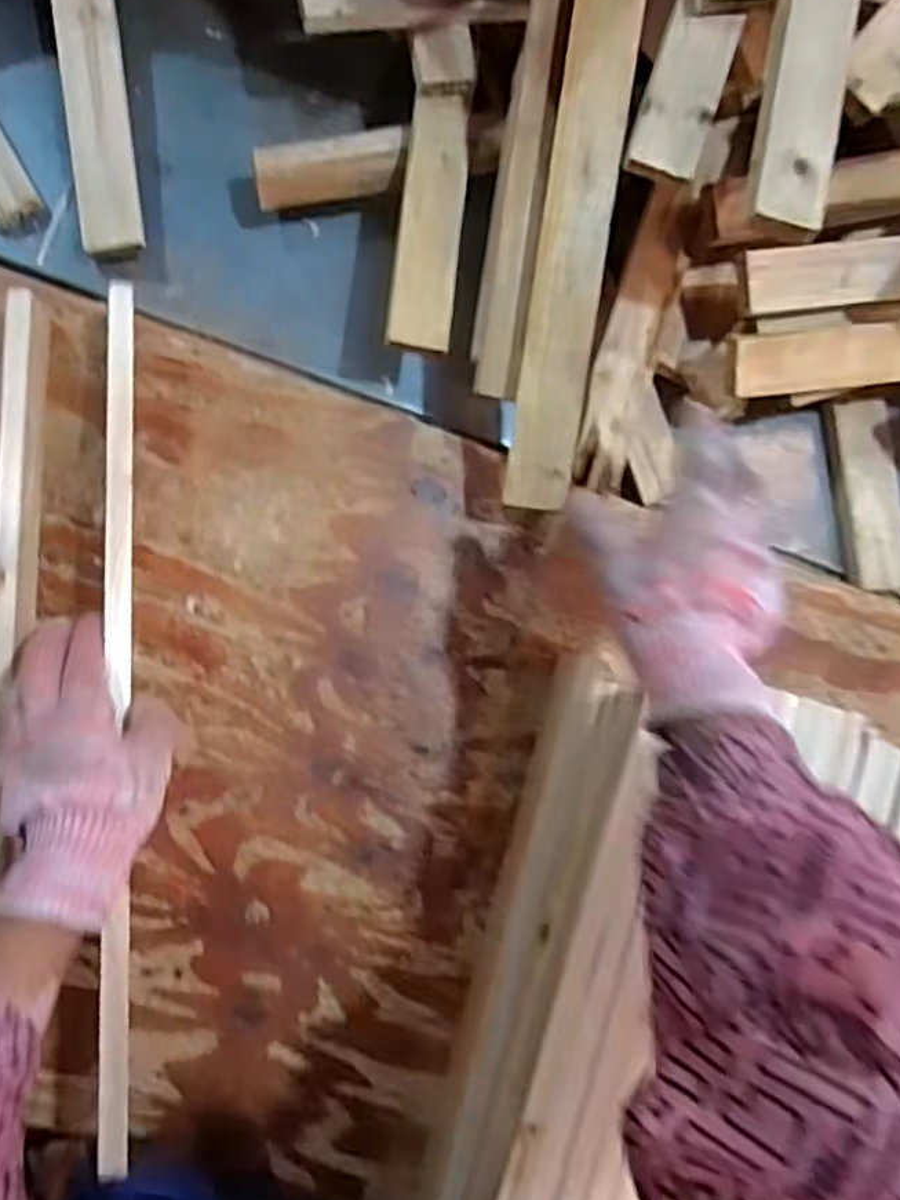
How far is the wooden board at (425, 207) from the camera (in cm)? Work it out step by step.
Opposite edges: (446, 92), (415, 351)
Actual span ≈ 17.2 cm
Span in pixels = √((446 − 415)² + (351 − 92)²) = 261 px
Focal length ≈ 810 px
Depth = focal length × actual span ÷ span in pixels = 810 × 17.2 ÷ 261 = 53.4 cm
